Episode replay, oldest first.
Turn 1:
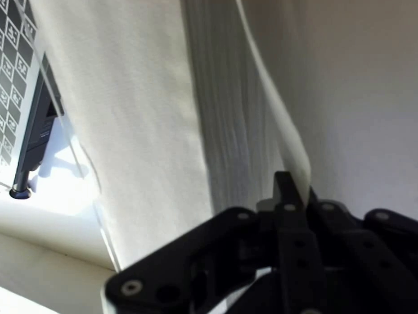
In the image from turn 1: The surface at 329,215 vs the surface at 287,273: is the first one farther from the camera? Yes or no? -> yes
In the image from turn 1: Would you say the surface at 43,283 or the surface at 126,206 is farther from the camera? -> surface at 43,283
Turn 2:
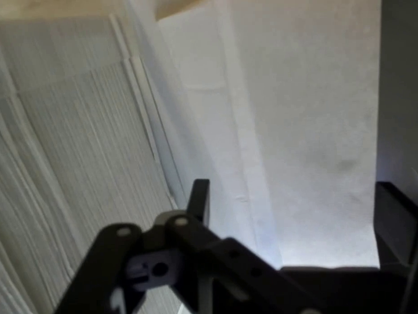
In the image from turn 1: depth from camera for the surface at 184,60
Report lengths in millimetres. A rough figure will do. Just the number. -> 117
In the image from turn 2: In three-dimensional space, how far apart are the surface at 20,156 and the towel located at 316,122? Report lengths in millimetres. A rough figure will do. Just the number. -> 168
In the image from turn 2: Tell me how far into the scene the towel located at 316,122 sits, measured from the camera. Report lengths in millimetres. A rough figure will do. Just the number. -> 216
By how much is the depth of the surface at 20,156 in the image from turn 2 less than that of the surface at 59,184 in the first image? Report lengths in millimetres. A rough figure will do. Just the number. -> 412
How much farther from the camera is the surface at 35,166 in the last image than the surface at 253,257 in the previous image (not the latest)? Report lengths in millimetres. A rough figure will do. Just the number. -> 21
